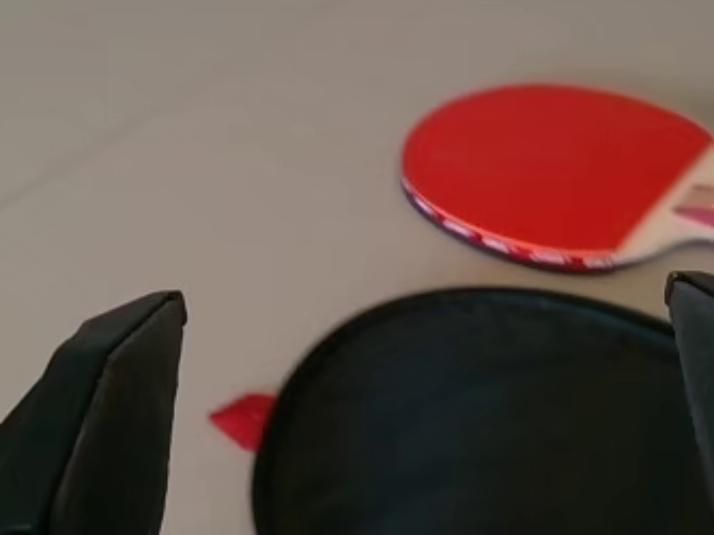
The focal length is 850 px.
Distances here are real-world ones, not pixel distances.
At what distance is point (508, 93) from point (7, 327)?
303mm

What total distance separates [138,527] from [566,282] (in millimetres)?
318

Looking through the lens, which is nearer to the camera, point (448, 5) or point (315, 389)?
point (315, 389)

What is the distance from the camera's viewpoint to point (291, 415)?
324 mm

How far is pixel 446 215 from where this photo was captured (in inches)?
16.40

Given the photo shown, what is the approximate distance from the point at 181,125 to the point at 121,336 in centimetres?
42.5

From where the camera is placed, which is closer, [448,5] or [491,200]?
[491,200]

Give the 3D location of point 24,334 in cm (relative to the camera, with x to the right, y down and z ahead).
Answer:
(-14.7, 3.0, 37.6)

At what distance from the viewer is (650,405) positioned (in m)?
0.322

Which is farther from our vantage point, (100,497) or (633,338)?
(633,338)

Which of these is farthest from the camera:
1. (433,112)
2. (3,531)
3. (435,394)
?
(433,112)

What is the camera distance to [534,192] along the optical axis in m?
0.424

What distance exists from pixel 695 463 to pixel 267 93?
34.7 centimetres

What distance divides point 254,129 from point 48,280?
6.25 inches

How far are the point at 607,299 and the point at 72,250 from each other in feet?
0.846

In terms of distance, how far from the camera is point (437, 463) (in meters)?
0.308

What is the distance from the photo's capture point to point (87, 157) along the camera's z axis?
0.487m

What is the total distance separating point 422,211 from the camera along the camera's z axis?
1.427ft

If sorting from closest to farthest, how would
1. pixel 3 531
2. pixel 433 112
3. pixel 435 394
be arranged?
pixel 3 531 < pixel 435 394 < pixel 433 112

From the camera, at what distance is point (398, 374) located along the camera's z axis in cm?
34.1

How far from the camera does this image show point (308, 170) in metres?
0.470

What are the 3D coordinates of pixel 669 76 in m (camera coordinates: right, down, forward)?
(0.200, -0.122, 0.541)

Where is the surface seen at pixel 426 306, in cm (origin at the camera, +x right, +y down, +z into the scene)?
(3.0, 1.7, 36.9)
